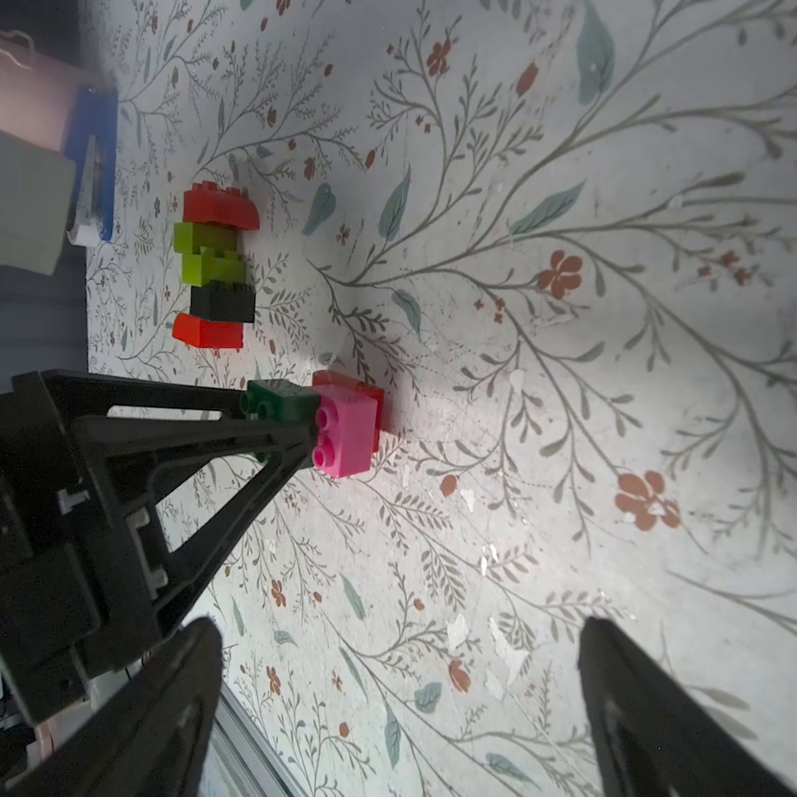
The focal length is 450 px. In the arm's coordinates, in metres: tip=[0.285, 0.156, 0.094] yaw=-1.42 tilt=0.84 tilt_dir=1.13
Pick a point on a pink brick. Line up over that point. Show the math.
Pink brick: at (347, 410)
Spot straight below the gripper: (578, 537)
Error right in the image ≈ -0.086 m
Error up in the image ≈ 0.039 m
Image right, in the arm's axes = (cos(yaw), sin(yaw)) = (cos(-1.42), sin(-1.42)) = (0.150, -0.989)
Image up, in the arm's axes = (-sin(yaw), cos(yaw)) = (0.989, 0.150)
Move = error right × image right + error up × image up = -0.086 × (0.150, -0.989) + 0.039 × (0.989, 0.150) = (0.026, 0.091) m
Target = tip + move = (0.285, 0.156) + (0.026, 0.091) = (0.311, 0.247) m
Distance to move = √(0.026² + 0.091²) = 0.095 m
Lined up to begin with (within 0.02 m)? 0.095 ≥ 0.02, so no
